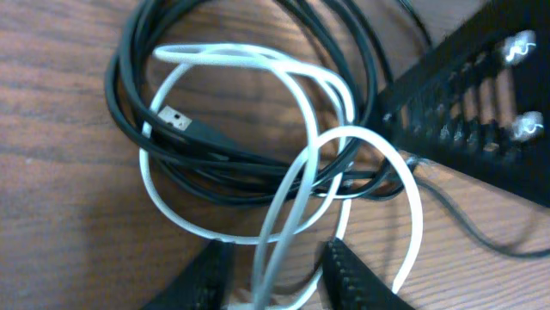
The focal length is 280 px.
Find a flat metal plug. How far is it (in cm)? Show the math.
Location: (176, 120)
Edges: (161, 110), (188, 126)
Size in pixels = sqrt((188 - 161)**2 + (126 - 110)**2) = 31 px
Physical size ~ 1.3 cm
Depth = focal length * physical size / size in pixels = 280 * 1.3 / 31 = 11.7 cm
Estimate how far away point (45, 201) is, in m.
0.098
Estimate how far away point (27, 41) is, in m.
0.106
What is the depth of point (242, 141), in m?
0.128
